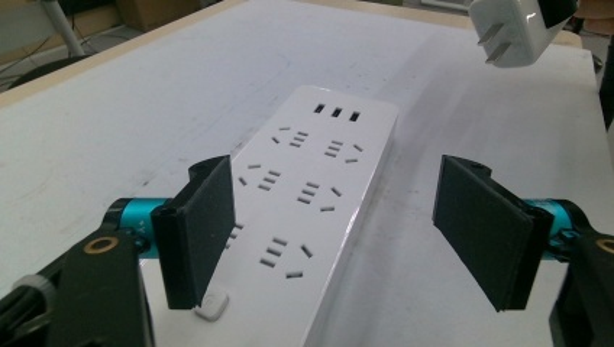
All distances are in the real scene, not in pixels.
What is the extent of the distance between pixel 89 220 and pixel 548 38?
29.5cm

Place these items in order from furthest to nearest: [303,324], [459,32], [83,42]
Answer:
[83,42]
[459,32]
[303,324]

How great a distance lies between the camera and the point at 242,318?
131 mm

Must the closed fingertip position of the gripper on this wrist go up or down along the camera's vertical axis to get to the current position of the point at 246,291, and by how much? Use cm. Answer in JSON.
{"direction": "down", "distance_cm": 4.5}

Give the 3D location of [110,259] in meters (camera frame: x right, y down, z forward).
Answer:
(-0.039, 0.017, 0.062)

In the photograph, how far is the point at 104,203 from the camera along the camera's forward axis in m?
0.216

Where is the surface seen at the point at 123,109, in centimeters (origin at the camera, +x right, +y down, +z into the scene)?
(-17.7, -6.2, 30.2)

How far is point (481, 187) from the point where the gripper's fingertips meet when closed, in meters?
0.047

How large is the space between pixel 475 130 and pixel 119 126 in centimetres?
31.6

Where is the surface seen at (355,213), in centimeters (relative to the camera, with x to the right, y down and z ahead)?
(2.6, 2.2, 17.2)

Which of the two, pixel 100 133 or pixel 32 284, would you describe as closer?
pixel 32 284

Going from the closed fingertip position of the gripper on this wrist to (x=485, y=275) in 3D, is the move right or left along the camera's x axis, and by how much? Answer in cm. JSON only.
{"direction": "right", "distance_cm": 3.8}

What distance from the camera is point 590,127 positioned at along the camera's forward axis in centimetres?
27.4

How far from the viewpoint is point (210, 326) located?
0.422 feet

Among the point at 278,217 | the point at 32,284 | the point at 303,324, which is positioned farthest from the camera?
the point at 278,217

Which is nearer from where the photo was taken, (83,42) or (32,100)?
(32,100)

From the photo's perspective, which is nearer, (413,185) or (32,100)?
(413,185)

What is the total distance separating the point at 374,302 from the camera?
165 mm

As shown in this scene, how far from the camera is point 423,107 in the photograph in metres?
0.300

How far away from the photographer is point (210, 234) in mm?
89

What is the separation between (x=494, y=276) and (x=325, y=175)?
0.120 meters

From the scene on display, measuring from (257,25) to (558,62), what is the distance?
391 millimetres

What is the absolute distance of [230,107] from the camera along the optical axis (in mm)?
301

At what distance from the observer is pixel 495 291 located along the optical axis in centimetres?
8.0

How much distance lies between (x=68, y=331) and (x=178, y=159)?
0.706 feet

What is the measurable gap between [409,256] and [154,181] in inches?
7.24

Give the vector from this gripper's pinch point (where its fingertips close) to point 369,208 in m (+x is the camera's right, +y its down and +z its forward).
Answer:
(0.032, 0.016, 0.097)
